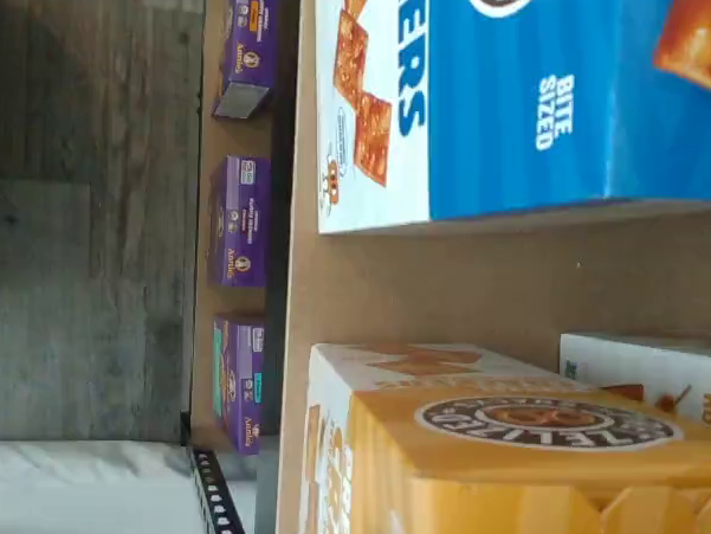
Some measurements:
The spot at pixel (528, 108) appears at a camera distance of 0.144 m.
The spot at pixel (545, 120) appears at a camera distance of 0.138 m.
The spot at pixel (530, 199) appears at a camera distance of 0.142 m.
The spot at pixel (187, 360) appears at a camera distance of 1.016 m.
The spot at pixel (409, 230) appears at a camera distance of 0.258 m.
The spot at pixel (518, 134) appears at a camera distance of 0.147 m.
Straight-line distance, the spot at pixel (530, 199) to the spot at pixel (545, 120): 0.015 m.
